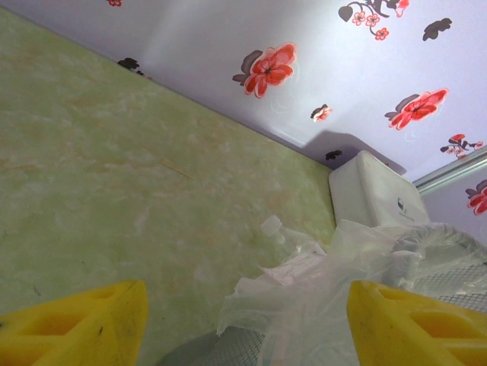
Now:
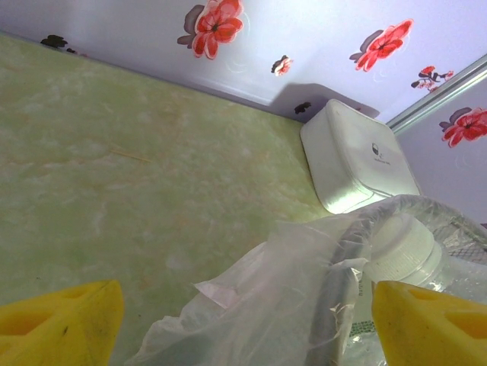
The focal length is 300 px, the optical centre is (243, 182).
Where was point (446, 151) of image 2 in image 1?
[471, 217]
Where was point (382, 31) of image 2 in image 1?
[418, 95]
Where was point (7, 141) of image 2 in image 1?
[78, 138]
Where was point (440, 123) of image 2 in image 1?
[467, 190]
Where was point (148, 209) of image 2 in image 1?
[184, 220]
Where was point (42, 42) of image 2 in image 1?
[119, 62]
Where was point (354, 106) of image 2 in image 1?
[384, 161]
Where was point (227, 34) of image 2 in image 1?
[278, 78]
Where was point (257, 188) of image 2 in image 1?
[284, 221]
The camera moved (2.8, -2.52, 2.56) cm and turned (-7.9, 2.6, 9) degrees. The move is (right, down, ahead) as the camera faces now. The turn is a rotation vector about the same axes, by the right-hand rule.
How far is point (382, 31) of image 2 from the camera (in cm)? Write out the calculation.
In image 1: (418, 95)
Lens distortion: small
Without the rotation = (418, 95) rotated by (7.9, -2.6, -9) degrees = (390, 24)
Disparity in x = 390 - 382 = 8 px, too small to triangulate
Estimated depth ≈ 54.8 cm
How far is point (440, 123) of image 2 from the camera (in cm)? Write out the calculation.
In image 1: (467, 190)
Lens distortion: small
Without the rotation = (467, 190) rotated by (7.9, -2.6, -9) degrees = (445, 115)
Disparity in y = 115 - 123 = -8 px, too small to triangulate
Estimated depth ≈ 75.4 cm
